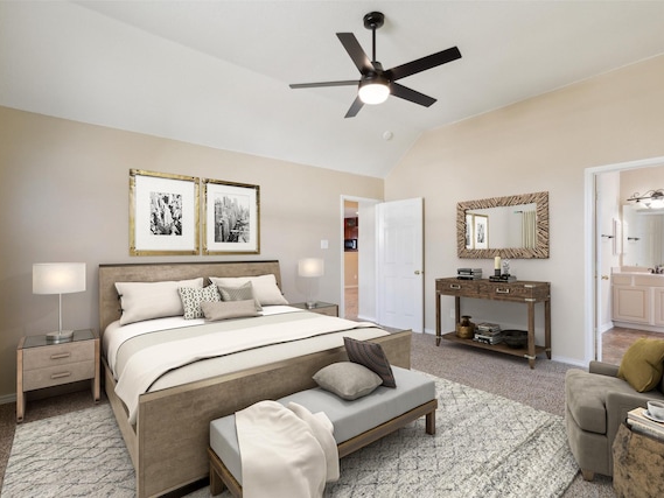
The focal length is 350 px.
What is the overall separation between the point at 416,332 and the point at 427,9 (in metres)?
4.15

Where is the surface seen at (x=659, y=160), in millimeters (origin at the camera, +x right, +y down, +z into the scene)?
(3156, -854, 3366)

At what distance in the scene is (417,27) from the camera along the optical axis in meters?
2.85

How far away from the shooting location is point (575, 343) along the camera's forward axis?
3.92m

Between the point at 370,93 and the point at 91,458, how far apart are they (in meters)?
3.09

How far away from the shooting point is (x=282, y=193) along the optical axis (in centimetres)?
486

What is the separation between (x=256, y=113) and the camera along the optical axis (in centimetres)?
406

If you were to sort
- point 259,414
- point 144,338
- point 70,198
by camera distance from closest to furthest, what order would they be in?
point 259,414 < point 144,338 < point 70,198

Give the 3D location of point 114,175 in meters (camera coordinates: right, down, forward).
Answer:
(-2.23, -0.76, 3.56)

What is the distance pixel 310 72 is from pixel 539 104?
274 cm

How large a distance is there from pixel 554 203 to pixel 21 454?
528cm

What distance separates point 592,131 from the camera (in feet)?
12.4

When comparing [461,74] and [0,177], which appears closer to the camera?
[0,177]

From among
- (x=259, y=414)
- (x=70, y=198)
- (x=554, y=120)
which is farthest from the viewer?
(x=554, y=120)

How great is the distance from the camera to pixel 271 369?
2156mm

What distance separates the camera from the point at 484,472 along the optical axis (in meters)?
2.02

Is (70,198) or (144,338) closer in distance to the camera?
(144,338)

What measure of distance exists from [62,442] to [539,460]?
313 centimetres

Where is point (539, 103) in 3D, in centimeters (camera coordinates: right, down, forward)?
(246, -173, 414)

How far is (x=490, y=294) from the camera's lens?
13.7 ft

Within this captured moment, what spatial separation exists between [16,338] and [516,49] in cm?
517

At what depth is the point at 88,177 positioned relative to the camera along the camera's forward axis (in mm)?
3403

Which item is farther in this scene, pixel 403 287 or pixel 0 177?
pixel 403 287
